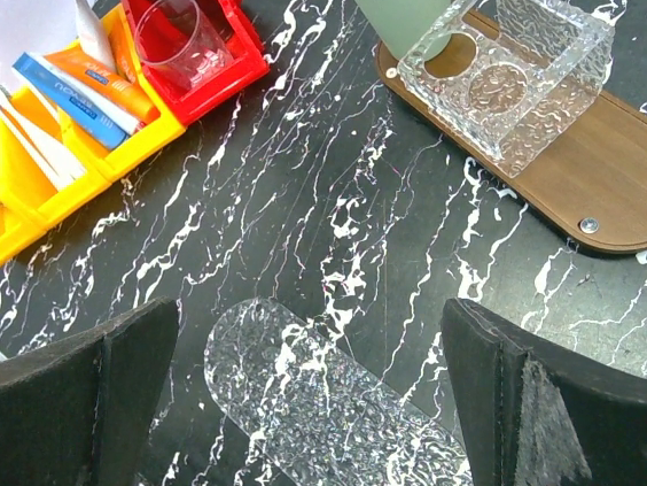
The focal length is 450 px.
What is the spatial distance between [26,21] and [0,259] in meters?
0.364

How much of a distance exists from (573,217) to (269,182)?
29.4 centimetres

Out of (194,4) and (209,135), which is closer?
(194,4)

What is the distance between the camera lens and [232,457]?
1.386 feet

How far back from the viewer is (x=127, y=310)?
52.7 cm

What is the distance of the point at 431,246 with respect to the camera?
15.52 inches

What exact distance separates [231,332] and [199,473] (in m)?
0.139

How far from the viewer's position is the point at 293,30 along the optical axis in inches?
20.83

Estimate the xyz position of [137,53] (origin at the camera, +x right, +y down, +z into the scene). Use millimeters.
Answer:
(-208, -211, 510)

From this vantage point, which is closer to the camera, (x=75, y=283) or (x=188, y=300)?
(x=188, y=300)

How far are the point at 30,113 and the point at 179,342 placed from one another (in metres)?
0.381

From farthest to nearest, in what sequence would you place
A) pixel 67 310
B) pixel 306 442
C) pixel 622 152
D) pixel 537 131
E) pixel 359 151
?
1. pixel 67 310
2. pixel 359 151
3. pixel 306 442
4. pixel 537 131
5. pixel 622 152

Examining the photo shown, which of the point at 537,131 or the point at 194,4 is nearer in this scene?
the point at 537,131

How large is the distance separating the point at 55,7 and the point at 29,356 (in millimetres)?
817

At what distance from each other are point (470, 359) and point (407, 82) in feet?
0.871

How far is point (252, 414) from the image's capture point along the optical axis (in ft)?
1.393

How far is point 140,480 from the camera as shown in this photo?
459mm

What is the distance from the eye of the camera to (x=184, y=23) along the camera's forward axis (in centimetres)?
52.5

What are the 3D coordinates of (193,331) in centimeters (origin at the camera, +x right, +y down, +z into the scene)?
(-13.8, 9.4, 47.9)

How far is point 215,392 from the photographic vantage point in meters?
0.449

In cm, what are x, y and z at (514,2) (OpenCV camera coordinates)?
(13.6, -17.1, 31.9)

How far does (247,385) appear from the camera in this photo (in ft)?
1.429

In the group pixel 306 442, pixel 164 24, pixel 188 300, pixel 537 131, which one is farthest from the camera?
pixel 164 24
